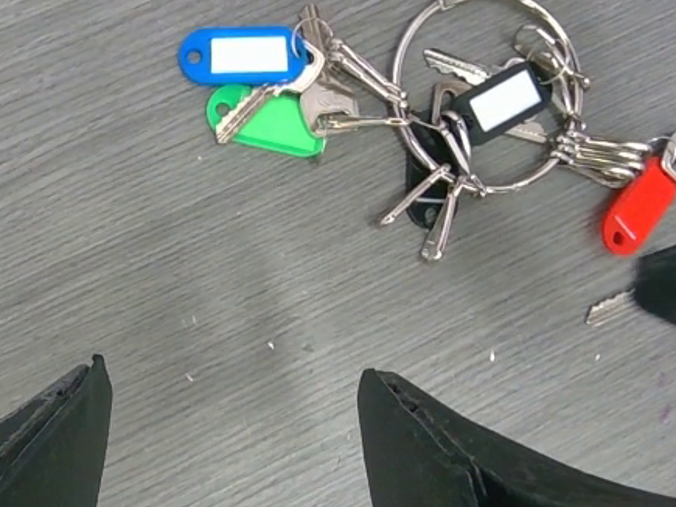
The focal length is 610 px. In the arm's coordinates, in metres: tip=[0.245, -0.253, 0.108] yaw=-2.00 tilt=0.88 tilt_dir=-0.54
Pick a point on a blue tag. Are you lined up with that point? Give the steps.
Blue tag: at (252, 56)
Spot straight below the gripper: (208, 356)
Error right in the picture ≈ 0.016 m
Error up in the picture ≈ 0.114 m
Picture right, in the arm's axes = (cos(yaw), sin(yaw)) = (cos(-2.00), sin(-2.00)) = (-0.416, -0.909)
Picture up, in the arm's axes = (-sin(yaw), cos(yaw)) = (0.909, -0.416)
Move = error right · picture right + error up · picture up = 0.016 · (-0.416, -0.909) + 0.114 · (0.909, -0.416) = (0.097, -0.062) m
Goal = tip + move = (0.245, -0.253) + (0.097, -0.062) = (0.342, -0.315) m
Distance to move = √(0.097² + (-0.062)²) = 0.115 m
Lined up (within 0.02 m)? 0.115 ≥ 0.02, so no
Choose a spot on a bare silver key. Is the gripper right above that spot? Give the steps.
Bare silver key: at (617, 305)
Spot straight below the gripper: (208, 356)
Error right in the picture ≈ 0.177 m
Error up in the picture ≈ 0.020 m
Picture right, in the arm's axes = (cos(yaw), sin(yaw)) = (cos(-2.00), sin(-2.00)) = (-0.416, -0.909)
Picture up, in the arm's axes = (-sin(yaw), cos(yaw)) = (0.909, -0.416)
Move = error right · picture right + error up · picture up = 0.177 · (-0.416, -0.909) + 0.020 · (0.909, -0.416) = (-0.055, -0.169) m
Goal = tip + move = (0.245, -0.253) + (-0.055, -0.169) = (0.190, -0.422) m
Distance to move = √((-0.055)² + (-0.169)²) = 0.178 m
Lined up (within 0.02 m)? 0.178 ≥ 0.02, so no
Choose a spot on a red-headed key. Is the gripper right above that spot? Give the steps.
Red-headed key: at (642, 204)
Spot straight below the gripper: (208, 356)
Error right in the picture ≈ 0.183 m
Error up in the picture ≈ 0.063 m
Picture right, in the arm's axes = (cos(yaw), sin(yaw)) = (cos(-2.00), sin(-2.00)) = (-0.416, -0.909)
Picture up, in the arm's axes = (-sin(yaw), cos(yaw)) = (0.909, -0.416)
Move = error right · picture right + error up · picture up = 0.183 · (-0.416, -0.909) + 0.063 · (0.909, -0.416) = (-0.019, -0.193) m
Goal = tip + move = (0.245, -0.253) + (-0.019, -0.193) = (0.226, -0.446) m
Distance to move = √((-0.019)² + (-0.193)²) = 0.194 m
Lined up (within 0.02 m)? 0.194 ≥ 0.02, so no
